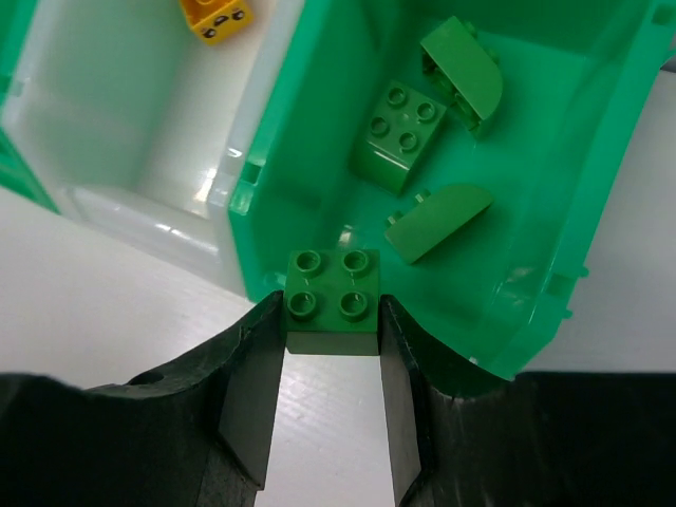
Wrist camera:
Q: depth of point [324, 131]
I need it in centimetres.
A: 18.1 centimetres
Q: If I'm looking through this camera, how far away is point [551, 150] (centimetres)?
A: 19.8 centimetres
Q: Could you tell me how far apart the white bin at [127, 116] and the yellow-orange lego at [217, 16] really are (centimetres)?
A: 7.4 centimetres
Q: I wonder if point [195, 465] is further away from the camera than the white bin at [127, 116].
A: no
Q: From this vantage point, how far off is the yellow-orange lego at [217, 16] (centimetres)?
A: 22.3 centimetres
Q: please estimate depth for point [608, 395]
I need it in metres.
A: 0.033 metres
